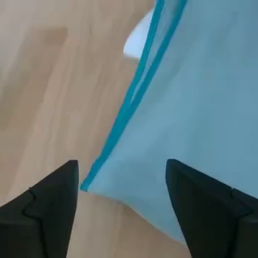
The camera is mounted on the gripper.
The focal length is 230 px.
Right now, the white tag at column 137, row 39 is 14.3 cm from the gripper tips.
